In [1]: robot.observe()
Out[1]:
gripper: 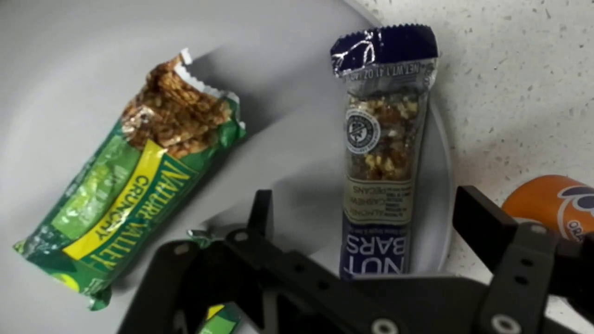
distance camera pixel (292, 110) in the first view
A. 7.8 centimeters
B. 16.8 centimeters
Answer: B.
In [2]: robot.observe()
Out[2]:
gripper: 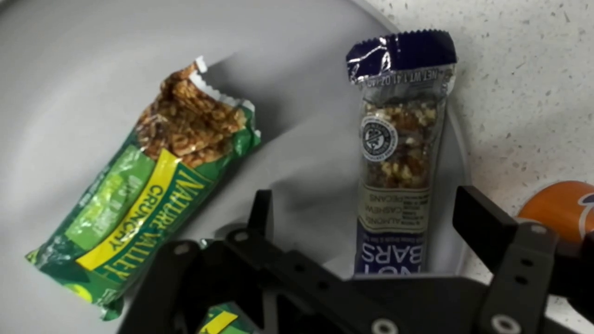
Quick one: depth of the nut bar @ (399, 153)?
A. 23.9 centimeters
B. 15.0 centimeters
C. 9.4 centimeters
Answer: B.
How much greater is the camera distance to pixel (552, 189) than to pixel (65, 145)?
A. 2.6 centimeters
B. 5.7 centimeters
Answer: A.
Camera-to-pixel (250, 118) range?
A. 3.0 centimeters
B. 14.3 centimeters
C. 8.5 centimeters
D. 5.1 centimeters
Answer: B.
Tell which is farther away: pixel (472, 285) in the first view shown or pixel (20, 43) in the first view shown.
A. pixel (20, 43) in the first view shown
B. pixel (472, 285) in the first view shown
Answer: A.
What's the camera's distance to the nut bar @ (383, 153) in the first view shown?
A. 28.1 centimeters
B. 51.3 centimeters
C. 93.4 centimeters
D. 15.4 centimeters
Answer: D.
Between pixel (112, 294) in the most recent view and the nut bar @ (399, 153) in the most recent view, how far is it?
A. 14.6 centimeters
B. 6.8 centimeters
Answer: A.
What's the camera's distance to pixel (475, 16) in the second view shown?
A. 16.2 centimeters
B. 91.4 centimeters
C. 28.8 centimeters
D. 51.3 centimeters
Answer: A.
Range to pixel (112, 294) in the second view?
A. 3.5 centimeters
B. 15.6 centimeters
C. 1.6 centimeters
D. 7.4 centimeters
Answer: B.
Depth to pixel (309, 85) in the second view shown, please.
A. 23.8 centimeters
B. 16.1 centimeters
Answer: B.
